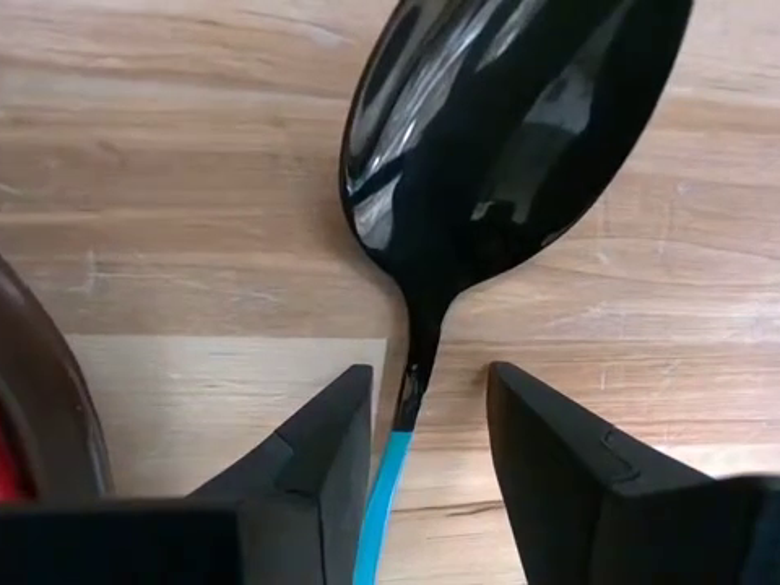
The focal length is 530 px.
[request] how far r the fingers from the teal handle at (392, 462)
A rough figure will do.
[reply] 1 inch
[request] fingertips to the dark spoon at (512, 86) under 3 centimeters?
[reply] No
